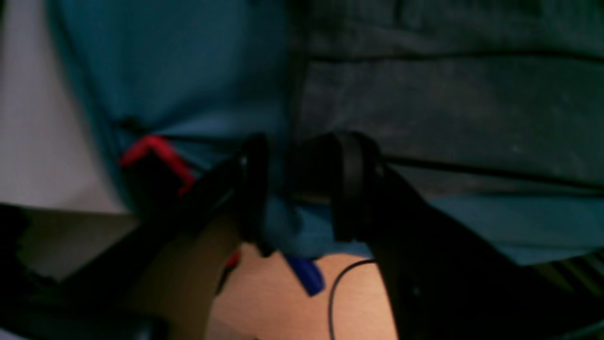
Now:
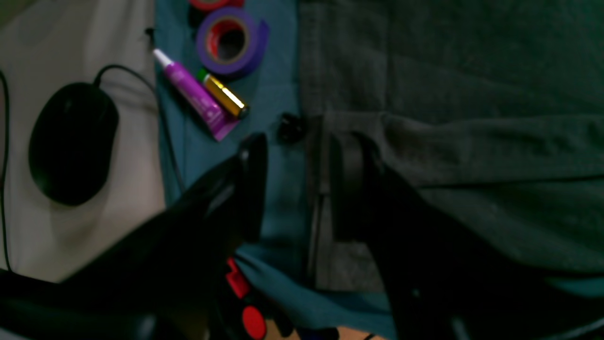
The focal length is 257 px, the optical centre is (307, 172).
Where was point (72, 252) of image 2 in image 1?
out of view
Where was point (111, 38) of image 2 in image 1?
out of view
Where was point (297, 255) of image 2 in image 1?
[278, 160]
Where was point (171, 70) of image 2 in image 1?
out of view
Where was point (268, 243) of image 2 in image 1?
[237, 144]
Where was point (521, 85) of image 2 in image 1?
out of view
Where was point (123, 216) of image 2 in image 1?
[19, 105]
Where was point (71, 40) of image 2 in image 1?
out of view
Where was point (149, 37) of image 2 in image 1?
out of view
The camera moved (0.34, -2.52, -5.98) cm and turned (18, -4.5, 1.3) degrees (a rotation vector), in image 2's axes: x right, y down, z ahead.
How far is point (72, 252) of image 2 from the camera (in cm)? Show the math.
In image 1: out of view, so can't triangulate
Depth by eye ≈ 23.5 cm
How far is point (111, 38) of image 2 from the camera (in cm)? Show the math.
In image 1: out of view, so can't triangulate
Depth by eye ≈ 23.5 cm
